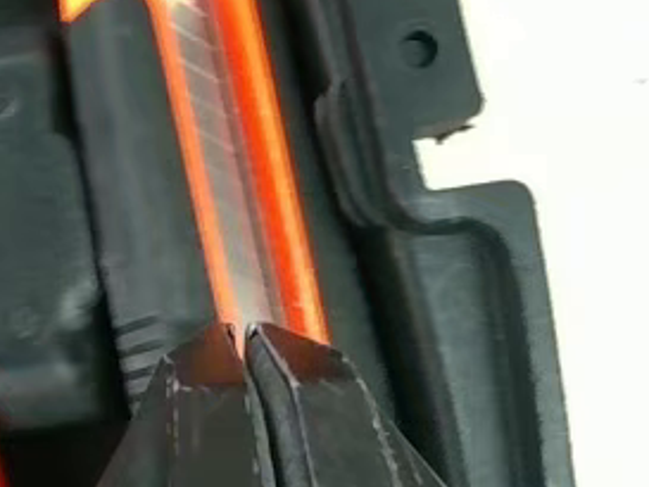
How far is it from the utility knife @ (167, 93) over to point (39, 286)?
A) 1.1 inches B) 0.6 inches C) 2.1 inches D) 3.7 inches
A)

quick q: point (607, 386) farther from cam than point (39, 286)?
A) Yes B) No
A)

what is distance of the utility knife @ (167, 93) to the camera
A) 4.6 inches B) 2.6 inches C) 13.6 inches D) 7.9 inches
A)

